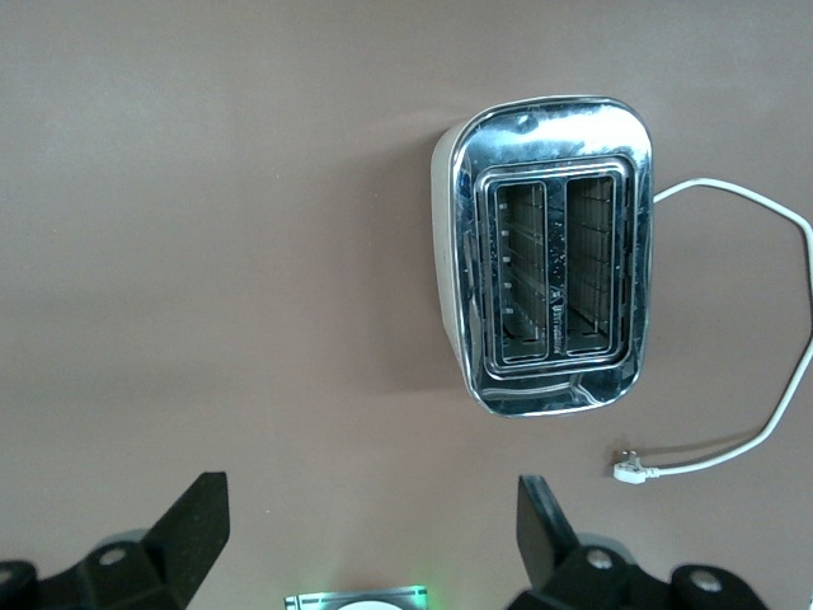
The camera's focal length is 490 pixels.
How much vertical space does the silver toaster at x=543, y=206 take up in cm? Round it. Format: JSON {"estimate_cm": 18}
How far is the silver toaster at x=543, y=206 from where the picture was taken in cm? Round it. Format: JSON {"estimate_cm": 37}
